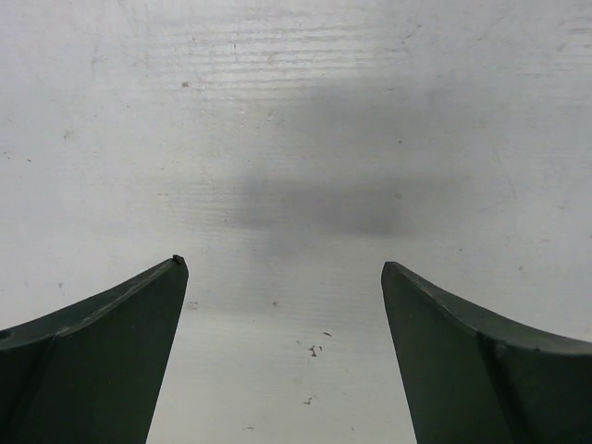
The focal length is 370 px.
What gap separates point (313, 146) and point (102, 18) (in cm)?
12.1

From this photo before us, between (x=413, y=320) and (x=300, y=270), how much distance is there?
11.1 cm

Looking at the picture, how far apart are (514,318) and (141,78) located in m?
0.250

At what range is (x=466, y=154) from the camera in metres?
0.186

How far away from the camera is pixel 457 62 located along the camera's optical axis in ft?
0.564

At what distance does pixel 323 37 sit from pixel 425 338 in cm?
14.3

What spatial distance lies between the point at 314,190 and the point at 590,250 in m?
0.156

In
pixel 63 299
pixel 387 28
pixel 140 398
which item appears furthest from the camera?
pixel 63 299

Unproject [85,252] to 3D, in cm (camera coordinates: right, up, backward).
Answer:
(-12.8, -1.6, -22.2)

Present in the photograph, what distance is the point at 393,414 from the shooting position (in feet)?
0.813

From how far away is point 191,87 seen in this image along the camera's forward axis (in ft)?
0.606

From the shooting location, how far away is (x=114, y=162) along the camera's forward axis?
0.201 metres

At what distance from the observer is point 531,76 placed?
171 mm

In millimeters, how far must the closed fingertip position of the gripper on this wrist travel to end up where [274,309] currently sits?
84

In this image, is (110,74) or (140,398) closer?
(140,398)

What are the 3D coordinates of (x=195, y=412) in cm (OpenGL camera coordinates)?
(-7.1, -13.5, -26.1)

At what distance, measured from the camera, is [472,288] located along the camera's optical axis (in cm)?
21.1

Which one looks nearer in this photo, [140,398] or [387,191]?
[140,398]

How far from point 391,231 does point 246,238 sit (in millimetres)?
82

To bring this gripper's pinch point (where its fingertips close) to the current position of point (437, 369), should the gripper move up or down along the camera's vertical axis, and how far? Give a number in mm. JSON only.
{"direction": "down", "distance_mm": 19}

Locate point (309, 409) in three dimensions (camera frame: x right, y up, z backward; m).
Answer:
(0.011, -0.128, -0.252)

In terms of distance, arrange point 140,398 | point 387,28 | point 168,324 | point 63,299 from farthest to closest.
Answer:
point 63,299 > point 387,28 > point 168,324 > point 140,398

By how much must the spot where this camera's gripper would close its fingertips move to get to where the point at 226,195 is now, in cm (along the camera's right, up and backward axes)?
(-3.3, 3.4, -5.4)

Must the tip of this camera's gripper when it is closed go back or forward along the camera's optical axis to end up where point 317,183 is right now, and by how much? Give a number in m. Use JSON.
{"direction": "forward", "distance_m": 0.047}

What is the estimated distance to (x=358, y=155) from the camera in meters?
0.190

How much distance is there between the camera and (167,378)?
252 millimetres

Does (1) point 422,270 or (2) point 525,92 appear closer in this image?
(2) point 525,92
